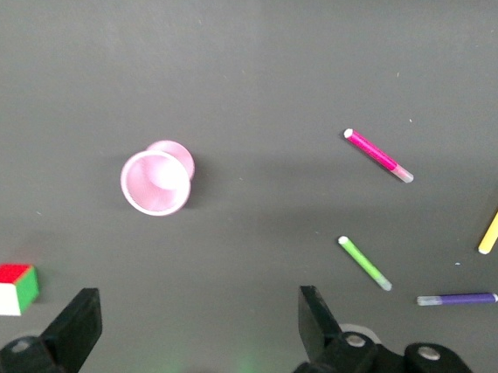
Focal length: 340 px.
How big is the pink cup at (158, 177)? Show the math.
Actual span ≈ 9.0 cm
Opposite edges: (142, 151), (178, 208)
Span in pixels = √((178 - 142)² + (208 - 151)²) = 67 px
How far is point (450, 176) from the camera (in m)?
0.532
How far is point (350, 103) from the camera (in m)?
0.504
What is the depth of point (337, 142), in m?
0.522
